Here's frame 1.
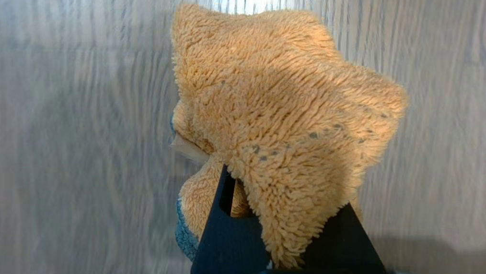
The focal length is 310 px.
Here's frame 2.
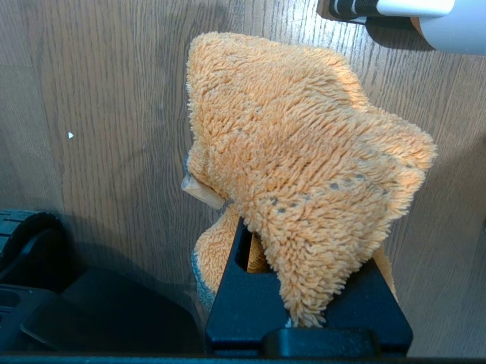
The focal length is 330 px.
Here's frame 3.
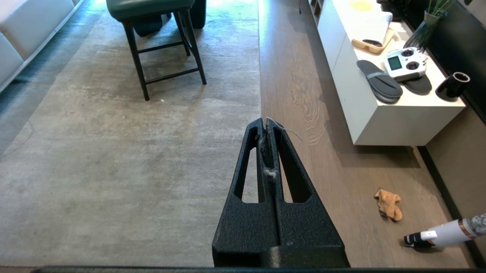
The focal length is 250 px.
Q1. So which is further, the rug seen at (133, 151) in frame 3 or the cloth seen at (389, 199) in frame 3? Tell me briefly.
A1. The rug is further away.

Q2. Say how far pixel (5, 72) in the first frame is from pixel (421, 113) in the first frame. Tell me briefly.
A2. Around 14.4 inches.

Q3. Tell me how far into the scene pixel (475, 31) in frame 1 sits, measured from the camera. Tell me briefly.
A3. I'd estimate 10.7 inches.

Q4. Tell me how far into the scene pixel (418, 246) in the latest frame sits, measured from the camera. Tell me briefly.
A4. 41.2 inches from the camera.

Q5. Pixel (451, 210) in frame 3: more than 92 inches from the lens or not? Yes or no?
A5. No

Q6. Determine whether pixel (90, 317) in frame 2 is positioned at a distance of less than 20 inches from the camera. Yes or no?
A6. Yes

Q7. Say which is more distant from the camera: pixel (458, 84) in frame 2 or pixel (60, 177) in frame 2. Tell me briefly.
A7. Pixel (60, 177) in frame 2 is further.

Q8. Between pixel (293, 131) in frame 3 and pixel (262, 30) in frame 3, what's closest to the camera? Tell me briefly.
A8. That would be pixel (293, 131) in frame 3.

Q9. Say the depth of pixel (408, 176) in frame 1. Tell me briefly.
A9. 11.5 inches or so.

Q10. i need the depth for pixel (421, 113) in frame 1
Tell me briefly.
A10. Maybe 11.1 inches.

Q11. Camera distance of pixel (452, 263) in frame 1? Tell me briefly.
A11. Around 12.4 inches.

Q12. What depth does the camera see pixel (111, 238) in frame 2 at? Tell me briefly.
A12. Pixel (111, 238) in frame 2 sits about 19.6 inches away.

